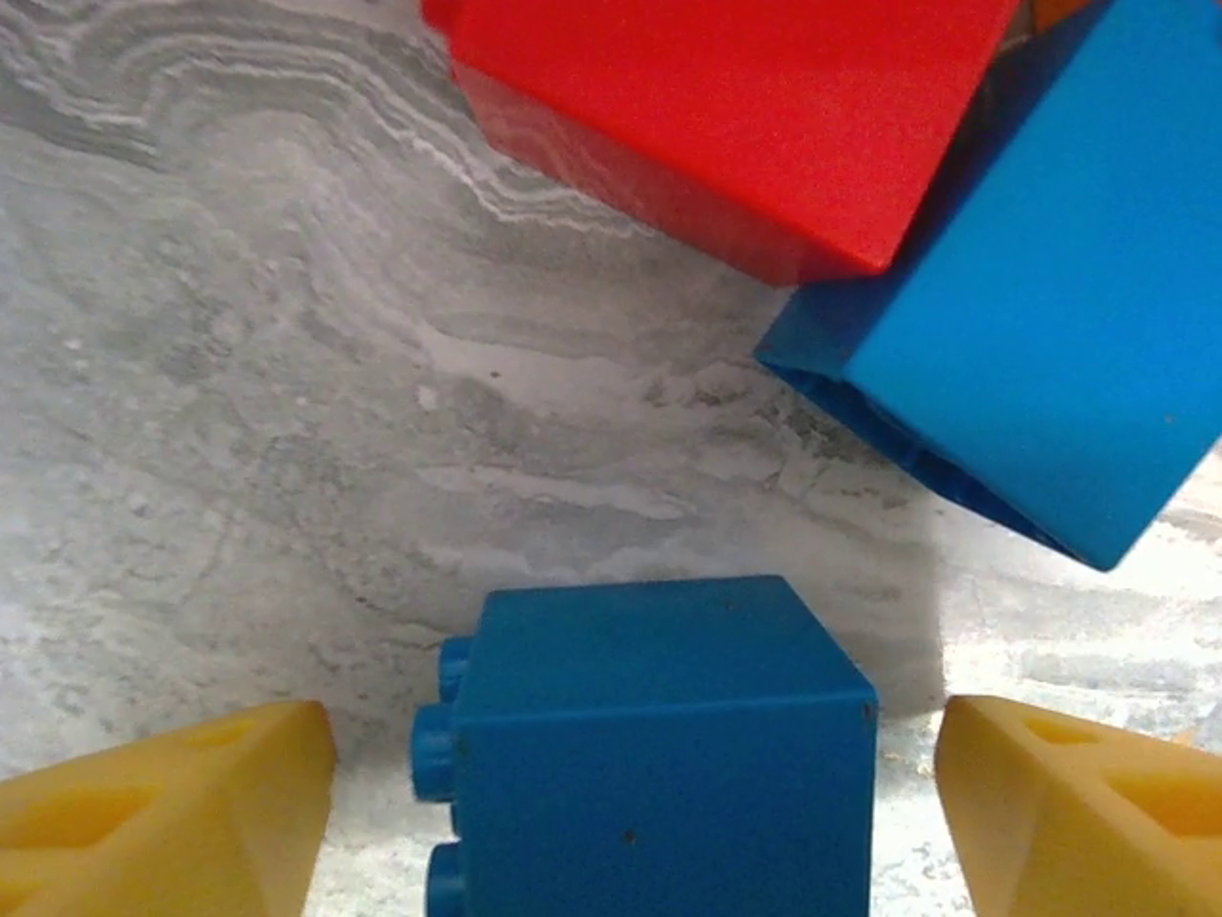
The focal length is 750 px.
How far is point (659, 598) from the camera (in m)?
0.09
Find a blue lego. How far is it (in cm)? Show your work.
Position in the image: (652, 749)
Edge pixels: (411, 746), (873, 746)
Size in the image = 873 - 411 = 462 px
Real size ≈ 4.3 cm
Distance = focal length × real size / size in the image = 750 × 4.3 / 462 = 7.0 cm
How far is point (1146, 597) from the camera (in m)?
0.10
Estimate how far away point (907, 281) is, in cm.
6.1
